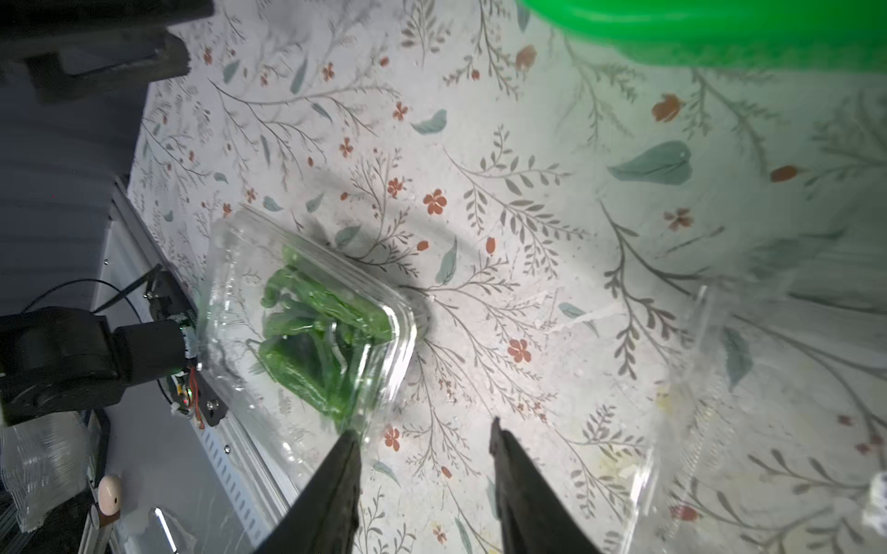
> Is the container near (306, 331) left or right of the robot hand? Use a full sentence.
Horizontally, the container near (306, 331) is offset from the gripper to the left.
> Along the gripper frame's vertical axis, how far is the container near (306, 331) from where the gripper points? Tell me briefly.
It's 4.4cm down in the gripper's frame.
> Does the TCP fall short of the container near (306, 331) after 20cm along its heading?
No.
